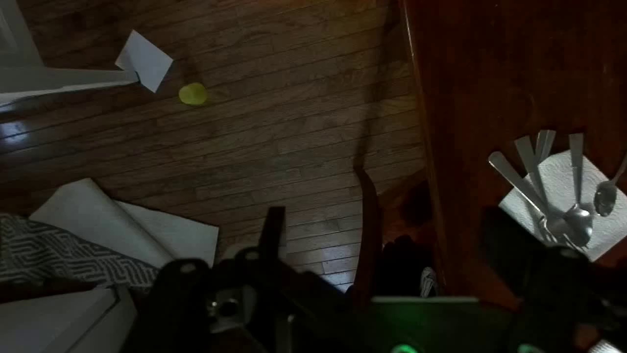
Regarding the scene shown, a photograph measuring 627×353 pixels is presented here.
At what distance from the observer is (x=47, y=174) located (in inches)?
54.84

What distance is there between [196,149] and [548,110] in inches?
43.89

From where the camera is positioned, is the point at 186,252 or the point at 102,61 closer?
the point at 102,61

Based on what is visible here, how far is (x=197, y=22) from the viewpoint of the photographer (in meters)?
1.17

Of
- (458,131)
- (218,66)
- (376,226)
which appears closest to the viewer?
(458,131)

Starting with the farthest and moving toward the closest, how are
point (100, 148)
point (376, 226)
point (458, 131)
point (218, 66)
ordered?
point (100, 148) → point (218, 66) → point (376, 226) → point (458, 131)

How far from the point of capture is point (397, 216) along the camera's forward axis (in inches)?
34.35

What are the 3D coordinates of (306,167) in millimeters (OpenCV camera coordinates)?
(-31, -41, 1298)

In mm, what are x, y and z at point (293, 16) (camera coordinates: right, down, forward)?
(-69, -517, 1141)

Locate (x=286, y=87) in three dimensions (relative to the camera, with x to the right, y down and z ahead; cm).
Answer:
(-9.7, -31.1, 121.1)

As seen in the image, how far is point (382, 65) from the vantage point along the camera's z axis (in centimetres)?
116.6

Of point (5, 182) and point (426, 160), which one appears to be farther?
point (5, 182)

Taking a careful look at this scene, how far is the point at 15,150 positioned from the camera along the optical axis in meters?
1.37

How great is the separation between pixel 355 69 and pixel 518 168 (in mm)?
779

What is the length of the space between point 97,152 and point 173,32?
542 millimetres

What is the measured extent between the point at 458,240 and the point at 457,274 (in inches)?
2.30

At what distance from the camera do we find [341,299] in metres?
0.09

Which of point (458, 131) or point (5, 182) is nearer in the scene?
point (458, 131)

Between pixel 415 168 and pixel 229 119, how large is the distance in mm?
674

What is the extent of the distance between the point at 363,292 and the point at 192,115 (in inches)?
37.53

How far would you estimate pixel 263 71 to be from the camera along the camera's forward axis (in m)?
1.20

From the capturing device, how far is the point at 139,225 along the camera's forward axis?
1415 mm

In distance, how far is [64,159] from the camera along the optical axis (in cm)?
136.5
